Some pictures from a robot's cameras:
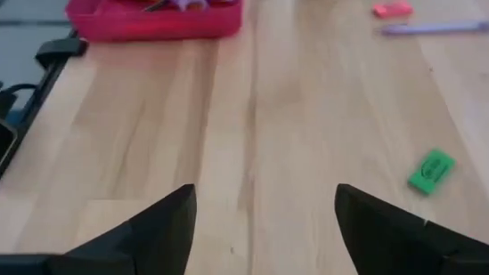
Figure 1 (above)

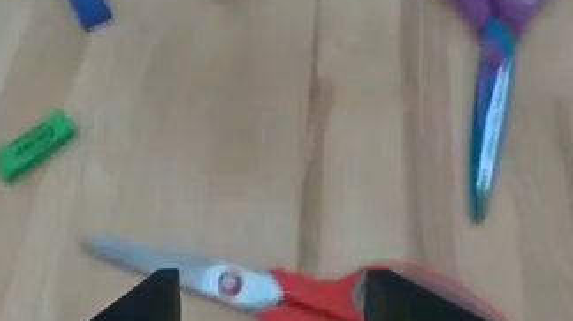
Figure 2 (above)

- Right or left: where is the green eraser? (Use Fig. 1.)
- right
